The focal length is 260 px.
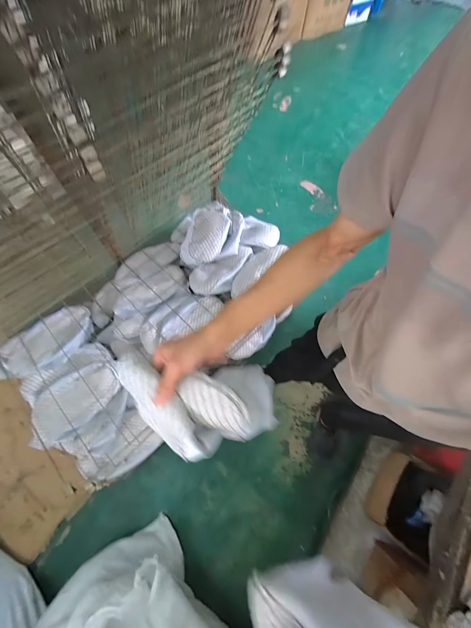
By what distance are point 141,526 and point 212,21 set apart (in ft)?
5.728

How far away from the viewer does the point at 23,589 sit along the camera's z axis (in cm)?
94.0

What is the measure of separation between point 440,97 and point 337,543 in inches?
55.83

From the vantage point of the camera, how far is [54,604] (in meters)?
0.866

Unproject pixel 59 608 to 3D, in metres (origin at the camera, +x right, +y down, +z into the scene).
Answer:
(-0.591, 0.987, 0.864)

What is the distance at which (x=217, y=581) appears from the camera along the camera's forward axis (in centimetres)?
104.1

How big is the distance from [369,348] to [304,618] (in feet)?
1.138

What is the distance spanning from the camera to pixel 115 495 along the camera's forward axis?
112.1 centimetres

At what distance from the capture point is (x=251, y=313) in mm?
385

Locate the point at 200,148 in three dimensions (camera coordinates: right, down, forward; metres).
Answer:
(-0.128, -0.601, 0.937)

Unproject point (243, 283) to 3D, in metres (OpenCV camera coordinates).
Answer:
(0.035, -0.127, 1.057)

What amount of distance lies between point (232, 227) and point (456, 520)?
1131mm

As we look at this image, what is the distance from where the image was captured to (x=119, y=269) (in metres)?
1.168

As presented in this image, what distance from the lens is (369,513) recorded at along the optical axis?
1.018m

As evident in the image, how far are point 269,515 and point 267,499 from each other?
5.8 centimetres

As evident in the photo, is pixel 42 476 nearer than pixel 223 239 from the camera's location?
No

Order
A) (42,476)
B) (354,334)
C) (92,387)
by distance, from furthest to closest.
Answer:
(42,476)
(92,387)
(354,334)

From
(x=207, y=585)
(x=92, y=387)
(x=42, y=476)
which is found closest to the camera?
(x=92, y=387)

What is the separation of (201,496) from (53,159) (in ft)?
4.583

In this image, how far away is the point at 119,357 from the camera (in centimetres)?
101.4

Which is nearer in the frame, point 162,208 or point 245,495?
point 162,208

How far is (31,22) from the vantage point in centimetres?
52.0

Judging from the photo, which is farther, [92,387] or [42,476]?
[42,476]
